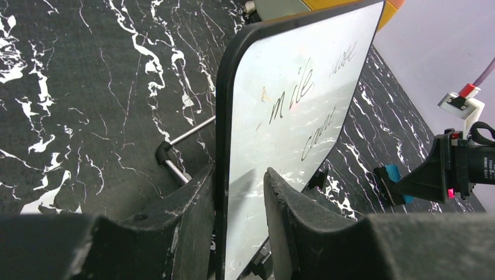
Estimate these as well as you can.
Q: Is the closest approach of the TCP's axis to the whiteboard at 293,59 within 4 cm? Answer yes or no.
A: No.
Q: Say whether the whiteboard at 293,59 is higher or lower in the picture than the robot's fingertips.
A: Higher.
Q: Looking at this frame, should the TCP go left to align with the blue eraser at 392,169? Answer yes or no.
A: No.
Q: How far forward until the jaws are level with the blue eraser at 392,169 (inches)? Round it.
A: 7 in.
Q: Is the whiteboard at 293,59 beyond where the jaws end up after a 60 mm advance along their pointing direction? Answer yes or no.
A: No.
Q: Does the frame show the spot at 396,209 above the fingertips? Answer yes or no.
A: No.
